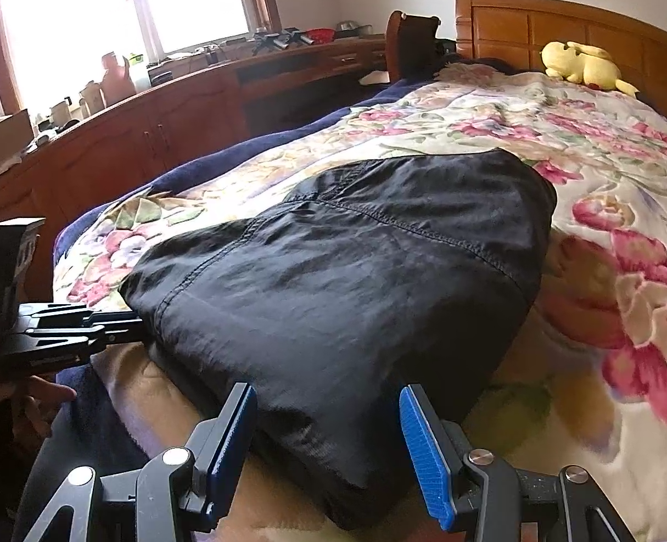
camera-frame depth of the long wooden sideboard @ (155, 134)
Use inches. That's 38 inches.
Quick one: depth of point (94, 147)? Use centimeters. Around 81 centimeters.
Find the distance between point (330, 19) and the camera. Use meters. About 1.84 meters.
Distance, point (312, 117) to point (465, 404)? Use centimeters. Around 157 centimeters.
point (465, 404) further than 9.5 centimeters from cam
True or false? true
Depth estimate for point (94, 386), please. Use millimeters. It's 195 millimeters away.
